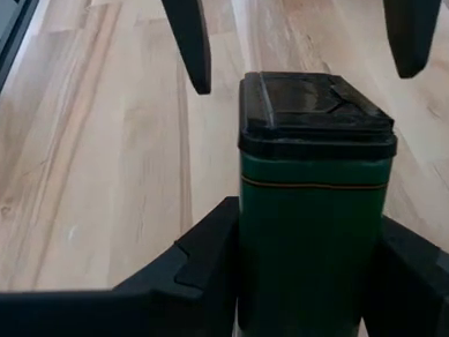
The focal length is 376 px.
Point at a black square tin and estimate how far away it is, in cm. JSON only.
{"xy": [316, 191], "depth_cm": 7.2}
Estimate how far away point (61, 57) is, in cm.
30.3
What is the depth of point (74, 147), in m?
0.241
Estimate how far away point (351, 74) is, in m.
0.269
